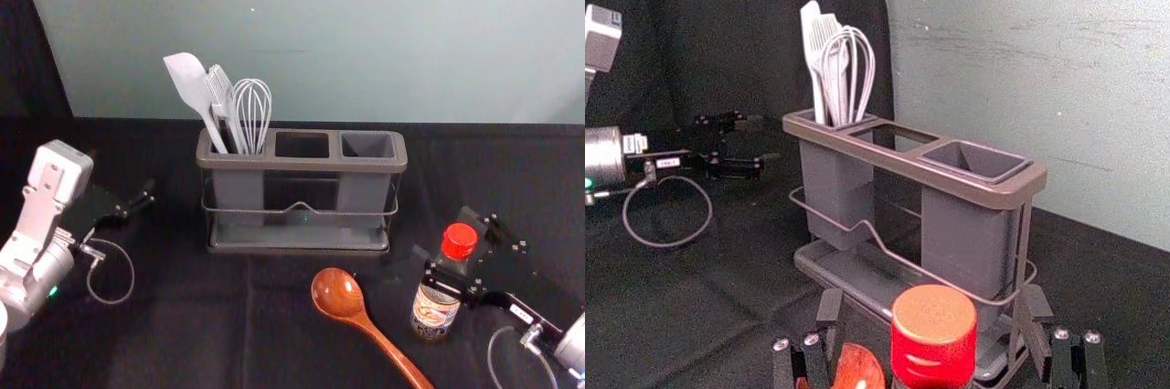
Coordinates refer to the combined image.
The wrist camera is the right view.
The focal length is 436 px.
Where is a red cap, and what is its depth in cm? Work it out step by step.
Pixel: (932, 339)
Edges: (891, 337), (977, 337)
Size in pixels = 977 − 891 = 86 px
Actual size ≈ 2.8 cm
Distance from the camera = focal length × actual size ÷ size in pixels = 436 × 2.8 ÷ 86 = 14.2 cm
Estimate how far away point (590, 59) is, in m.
0.352
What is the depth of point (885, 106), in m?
1.070
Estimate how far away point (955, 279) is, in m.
0.310
